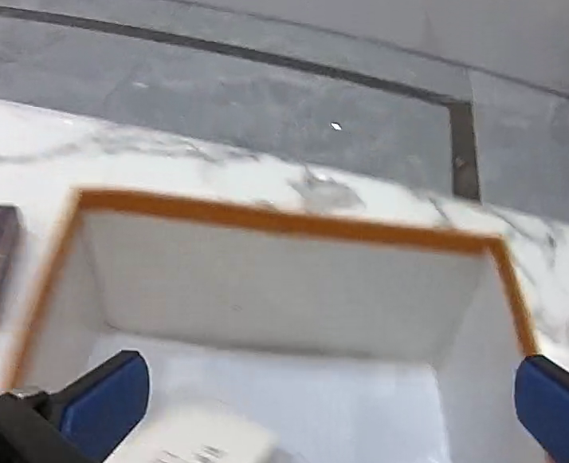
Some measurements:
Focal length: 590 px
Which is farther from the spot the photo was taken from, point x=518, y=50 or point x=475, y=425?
Point x=518, y=50.
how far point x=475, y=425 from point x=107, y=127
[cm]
Approx. 38 centimeters.
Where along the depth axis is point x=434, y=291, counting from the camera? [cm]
Approx. 32 centimeters.
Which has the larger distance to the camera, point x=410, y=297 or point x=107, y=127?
Point x=107, y=127.
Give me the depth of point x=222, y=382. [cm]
Approx. 34 centimeters.
